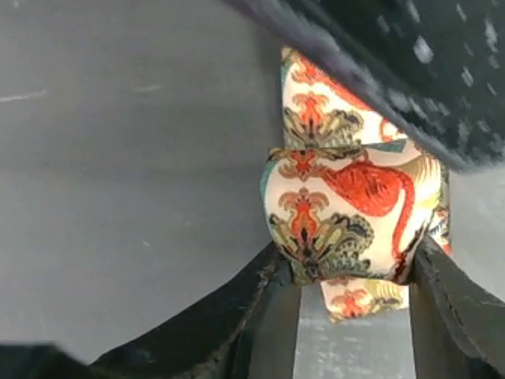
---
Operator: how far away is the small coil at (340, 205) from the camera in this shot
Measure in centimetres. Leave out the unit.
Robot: 11.9
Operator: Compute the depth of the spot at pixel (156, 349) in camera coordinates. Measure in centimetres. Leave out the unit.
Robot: 8.2
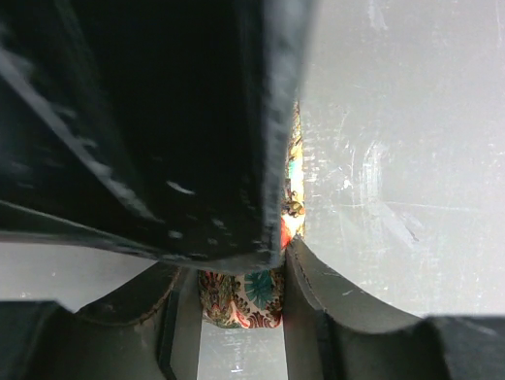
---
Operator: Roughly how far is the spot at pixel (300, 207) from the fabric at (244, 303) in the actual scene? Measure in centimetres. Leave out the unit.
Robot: 3.9
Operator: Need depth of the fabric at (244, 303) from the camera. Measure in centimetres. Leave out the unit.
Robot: 12.7
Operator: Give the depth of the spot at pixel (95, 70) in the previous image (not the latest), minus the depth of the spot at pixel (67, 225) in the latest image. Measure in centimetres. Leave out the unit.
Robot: 11.4
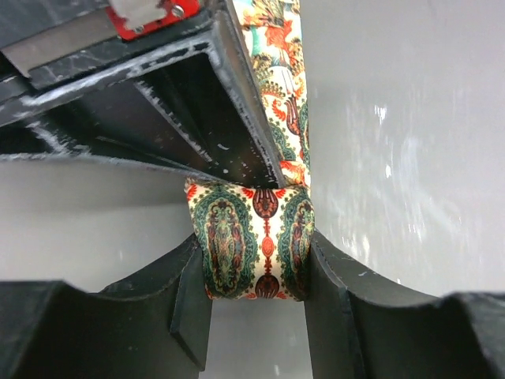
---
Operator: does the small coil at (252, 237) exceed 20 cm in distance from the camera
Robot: No.
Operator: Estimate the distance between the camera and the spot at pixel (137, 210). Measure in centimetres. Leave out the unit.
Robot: 15.6
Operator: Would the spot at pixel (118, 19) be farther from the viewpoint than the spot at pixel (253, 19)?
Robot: No.
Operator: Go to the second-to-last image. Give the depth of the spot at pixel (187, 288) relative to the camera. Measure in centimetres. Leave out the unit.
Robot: 10.3
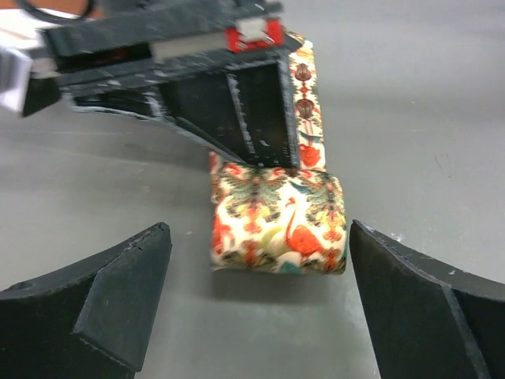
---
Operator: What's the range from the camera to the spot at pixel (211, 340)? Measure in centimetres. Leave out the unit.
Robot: 15.4
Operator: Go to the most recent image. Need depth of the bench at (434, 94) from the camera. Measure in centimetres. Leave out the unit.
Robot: 21.9
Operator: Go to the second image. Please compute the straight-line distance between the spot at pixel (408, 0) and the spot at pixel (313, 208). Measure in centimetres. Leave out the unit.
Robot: 8.7
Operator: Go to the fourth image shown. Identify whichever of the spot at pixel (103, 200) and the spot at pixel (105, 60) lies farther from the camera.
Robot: spot at pixel (103, 200)
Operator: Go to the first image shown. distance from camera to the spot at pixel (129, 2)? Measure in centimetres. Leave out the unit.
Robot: 16.9
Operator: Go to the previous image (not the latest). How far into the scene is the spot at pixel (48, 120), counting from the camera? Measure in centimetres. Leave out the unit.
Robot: 8.5
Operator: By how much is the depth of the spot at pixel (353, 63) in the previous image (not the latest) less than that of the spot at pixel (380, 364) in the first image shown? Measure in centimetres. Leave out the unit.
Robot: 3.0
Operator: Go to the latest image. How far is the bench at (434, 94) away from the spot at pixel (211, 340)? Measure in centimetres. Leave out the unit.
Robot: 21.8
